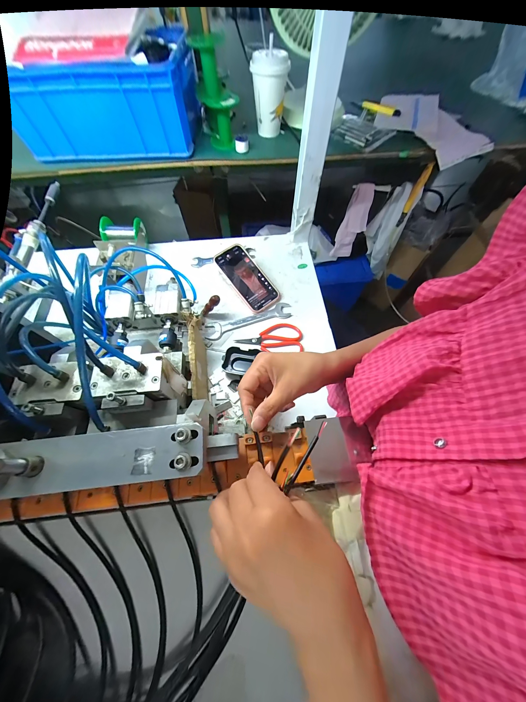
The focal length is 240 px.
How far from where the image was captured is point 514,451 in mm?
150

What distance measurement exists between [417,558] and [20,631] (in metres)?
0.341

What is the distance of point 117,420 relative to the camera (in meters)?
0.244

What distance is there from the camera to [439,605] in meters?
0.155

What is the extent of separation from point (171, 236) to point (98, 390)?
5.728ft

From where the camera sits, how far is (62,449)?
0.623 feet

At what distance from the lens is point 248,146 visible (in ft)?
1.680

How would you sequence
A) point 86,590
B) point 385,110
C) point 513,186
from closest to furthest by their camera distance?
point 86,590 < point 385,110 < point 513,186

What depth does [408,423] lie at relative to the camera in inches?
8.48

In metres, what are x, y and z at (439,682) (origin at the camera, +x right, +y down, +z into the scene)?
(0.119, 0.223, 0.160)

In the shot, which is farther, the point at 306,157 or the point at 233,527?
the point at 306,157

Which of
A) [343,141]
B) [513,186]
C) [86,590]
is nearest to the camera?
[86,590]

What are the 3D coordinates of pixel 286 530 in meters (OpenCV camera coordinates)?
(0.015, 0.117, 0.154)

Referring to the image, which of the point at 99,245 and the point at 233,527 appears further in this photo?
the point at 99,245

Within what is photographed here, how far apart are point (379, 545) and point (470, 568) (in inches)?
2.53

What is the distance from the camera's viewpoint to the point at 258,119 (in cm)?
52.7

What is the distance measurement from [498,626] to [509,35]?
1.116 metres

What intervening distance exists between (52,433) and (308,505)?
0.821 feet

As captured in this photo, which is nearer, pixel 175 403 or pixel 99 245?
pixel 175 403

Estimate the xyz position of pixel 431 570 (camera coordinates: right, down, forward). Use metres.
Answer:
(0.111, 0.145, 0.156)

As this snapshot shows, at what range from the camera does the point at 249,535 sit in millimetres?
155

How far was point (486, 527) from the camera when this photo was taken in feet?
0.472

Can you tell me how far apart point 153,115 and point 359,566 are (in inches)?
28.80
